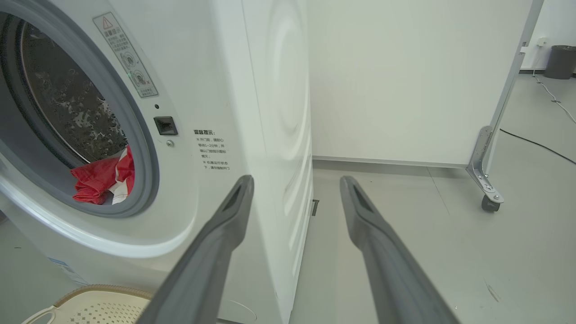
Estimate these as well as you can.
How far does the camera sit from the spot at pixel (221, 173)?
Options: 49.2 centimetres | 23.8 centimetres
23.8 centimetres
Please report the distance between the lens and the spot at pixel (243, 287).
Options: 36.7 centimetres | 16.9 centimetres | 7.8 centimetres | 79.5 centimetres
36.7 centimetres
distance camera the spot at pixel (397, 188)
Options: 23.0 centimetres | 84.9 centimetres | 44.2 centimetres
84.9 centimetres
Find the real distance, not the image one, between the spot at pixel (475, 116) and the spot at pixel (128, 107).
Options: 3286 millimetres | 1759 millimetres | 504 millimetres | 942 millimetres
942 millimetres
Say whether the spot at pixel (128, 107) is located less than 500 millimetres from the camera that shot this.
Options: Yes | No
Yes
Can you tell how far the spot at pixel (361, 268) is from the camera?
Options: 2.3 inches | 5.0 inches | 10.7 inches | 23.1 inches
23.1 inches
